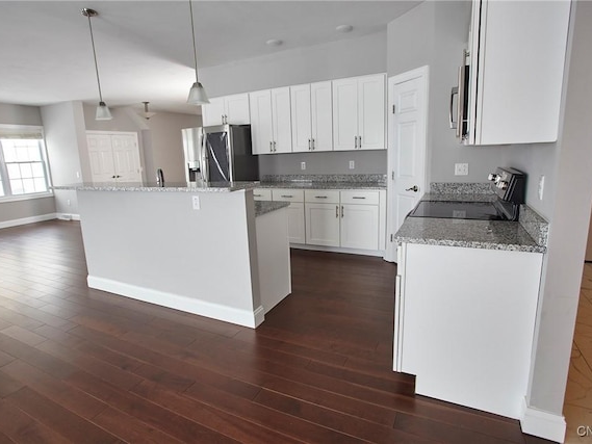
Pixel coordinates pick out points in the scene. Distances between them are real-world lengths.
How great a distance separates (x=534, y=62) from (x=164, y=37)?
3.69 metres

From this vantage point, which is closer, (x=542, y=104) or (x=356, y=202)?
(x=542, y=104)

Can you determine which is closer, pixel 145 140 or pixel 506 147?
pixel 506 147

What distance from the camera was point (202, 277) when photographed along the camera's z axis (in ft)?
9.10

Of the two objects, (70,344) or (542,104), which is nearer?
(542,104)

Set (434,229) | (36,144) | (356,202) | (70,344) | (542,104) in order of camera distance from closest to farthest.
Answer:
(542,104), (434,229), (70,344), (356,202), (36,144)

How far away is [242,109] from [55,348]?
3691mm

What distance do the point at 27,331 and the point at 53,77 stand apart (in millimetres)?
4209

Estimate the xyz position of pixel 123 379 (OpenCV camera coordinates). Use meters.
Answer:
(-1.06, 0.97, 2.06)

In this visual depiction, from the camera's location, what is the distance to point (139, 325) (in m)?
2.73

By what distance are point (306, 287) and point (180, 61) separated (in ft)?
11.9

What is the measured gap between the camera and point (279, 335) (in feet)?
8.19

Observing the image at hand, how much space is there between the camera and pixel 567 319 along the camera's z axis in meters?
1.45

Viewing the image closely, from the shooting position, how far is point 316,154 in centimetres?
485

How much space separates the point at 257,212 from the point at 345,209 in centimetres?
181

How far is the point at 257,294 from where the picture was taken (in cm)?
264

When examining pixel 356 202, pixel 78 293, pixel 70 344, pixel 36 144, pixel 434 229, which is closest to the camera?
pixel 434 229

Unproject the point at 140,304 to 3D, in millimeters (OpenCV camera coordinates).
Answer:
(-1446, 765, 3130)

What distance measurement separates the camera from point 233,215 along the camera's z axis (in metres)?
2.50

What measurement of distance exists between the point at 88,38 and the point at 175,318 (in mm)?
3187

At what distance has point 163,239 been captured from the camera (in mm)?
2901

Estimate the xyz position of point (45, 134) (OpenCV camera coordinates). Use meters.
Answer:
(-5.74, -2.00, 7.62)

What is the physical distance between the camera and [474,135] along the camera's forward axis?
1555 millimetres
